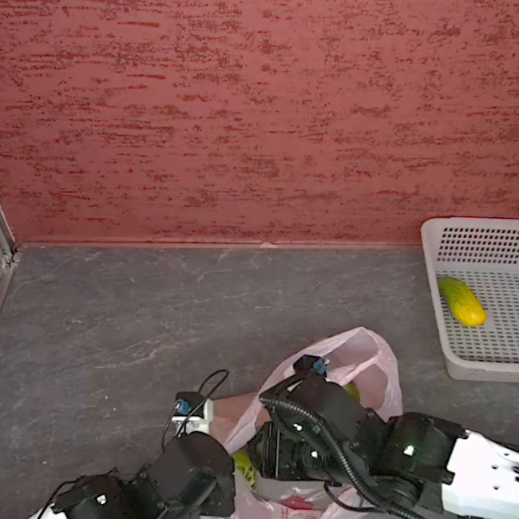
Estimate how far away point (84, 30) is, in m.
0.911
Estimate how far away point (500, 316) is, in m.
1.122
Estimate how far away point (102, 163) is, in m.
1.106
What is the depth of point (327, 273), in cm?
120.8
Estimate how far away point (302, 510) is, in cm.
84.3
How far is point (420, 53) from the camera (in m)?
0.935
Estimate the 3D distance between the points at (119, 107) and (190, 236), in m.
0.333
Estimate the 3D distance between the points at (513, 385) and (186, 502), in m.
0.690
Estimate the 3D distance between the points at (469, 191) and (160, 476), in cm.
88.0
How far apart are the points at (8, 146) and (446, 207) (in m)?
0.869
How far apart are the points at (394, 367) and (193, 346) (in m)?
0.418
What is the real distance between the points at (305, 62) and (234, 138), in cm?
19.2
